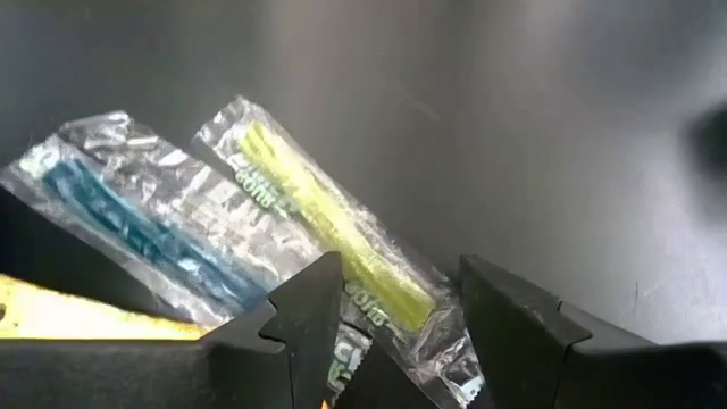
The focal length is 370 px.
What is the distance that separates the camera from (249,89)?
13.3 cm

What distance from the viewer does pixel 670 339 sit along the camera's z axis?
0.373 feet

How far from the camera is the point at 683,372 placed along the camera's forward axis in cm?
3.8

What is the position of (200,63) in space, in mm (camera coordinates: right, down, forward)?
(-62, -54, 136)

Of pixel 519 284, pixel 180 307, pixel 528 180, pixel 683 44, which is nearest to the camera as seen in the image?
pixel 519 284

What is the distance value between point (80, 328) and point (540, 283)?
0.131 meters

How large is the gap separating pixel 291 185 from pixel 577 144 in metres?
0.104

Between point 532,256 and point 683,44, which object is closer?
point 532,256

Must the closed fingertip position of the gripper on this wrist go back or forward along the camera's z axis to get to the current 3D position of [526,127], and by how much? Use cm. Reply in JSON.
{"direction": "forward", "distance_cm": 2.6}

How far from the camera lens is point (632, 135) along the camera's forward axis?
138 millimetres

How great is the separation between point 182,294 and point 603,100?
165 mm

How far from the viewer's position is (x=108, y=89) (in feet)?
0.425

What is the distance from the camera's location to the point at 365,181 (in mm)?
124

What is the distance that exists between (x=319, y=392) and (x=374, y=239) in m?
0.049

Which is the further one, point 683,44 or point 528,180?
point 683,44

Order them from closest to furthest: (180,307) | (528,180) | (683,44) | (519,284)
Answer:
(519,284) → (180,307) → (528,180) → (683,44)

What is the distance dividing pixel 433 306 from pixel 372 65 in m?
0.091

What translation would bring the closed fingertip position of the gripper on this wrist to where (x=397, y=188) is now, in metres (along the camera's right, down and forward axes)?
(0.000, -0.026, 0.014)

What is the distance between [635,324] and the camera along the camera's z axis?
0.114 m

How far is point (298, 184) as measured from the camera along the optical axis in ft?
0.394

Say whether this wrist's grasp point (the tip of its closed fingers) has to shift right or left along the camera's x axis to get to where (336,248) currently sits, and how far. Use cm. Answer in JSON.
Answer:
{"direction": "left", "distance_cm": 1.9}

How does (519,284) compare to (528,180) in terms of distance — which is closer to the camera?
(519,284)

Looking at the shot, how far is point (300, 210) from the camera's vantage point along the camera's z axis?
0.117 metres

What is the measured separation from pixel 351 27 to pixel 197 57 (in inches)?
2.36

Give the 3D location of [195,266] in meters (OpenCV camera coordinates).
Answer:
(-0.051, 0.017, 0.110)

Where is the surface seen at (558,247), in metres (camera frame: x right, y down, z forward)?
(0.063, 0.013, 0.121)

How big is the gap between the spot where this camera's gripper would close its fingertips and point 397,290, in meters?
0.007
